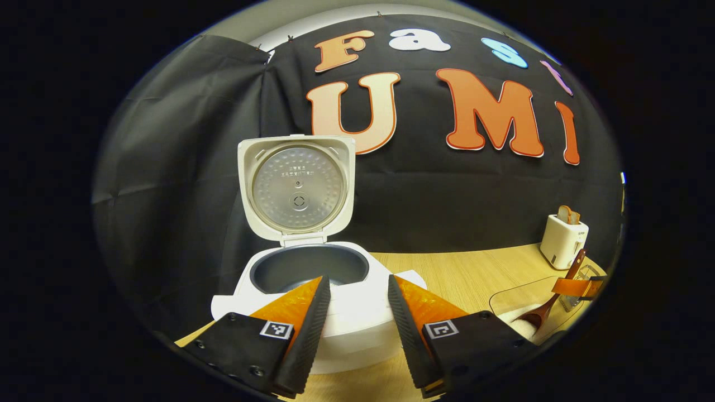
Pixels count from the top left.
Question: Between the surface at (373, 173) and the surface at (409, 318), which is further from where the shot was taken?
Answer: The surface at (373, 173)

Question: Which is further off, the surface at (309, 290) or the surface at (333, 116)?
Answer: The surface at (333, 116)

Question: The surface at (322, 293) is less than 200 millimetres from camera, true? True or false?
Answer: True

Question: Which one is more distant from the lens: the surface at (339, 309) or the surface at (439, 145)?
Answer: The surface at (439, 145)

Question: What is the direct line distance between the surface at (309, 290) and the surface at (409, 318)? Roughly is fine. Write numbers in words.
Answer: Seventy-seven millimetres

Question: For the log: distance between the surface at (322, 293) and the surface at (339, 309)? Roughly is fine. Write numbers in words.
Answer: Thirty millimetres

